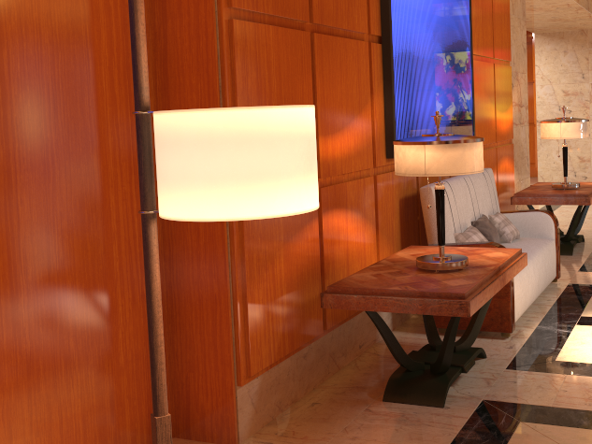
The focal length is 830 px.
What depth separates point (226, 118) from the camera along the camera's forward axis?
1400 millimetres

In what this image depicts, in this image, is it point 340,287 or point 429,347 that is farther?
point 429,347

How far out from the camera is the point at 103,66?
10.9ft

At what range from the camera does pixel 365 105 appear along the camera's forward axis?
4.82m

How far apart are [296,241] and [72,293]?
3.96 feet

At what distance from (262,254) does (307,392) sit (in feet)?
3.04

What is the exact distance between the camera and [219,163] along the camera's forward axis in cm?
141

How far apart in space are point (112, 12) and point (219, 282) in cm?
121

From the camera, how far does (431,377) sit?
415cm

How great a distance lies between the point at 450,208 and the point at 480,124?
208cm

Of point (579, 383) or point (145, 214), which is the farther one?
point (579, 383)

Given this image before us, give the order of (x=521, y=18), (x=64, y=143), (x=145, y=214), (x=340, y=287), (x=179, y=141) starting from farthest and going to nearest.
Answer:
(x=521, y=18) > (x=340, y=287) > (x=64, y=143) > (x=145, y=214) > (x=179, y=141)

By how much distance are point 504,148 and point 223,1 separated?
17.2 ft

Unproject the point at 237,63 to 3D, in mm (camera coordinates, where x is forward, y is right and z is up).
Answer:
(3522, -251, 679)

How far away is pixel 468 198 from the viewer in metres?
5.81

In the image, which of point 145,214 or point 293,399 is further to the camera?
point 293,399

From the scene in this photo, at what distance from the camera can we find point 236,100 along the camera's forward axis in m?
3.53

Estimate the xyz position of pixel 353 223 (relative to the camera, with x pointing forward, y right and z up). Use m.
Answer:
(4.69, 0.33, -0.01)

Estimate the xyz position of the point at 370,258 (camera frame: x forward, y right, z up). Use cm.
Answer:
(493, 45, -22)

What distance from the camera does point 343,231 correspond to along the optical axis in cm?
456

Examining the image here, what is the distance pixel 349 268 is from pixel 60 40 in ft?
7.05

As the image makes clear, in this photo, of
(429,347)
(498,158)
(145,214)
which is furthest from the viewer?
(498,158)

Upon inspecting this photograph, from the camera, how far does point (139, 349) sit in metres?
3.58
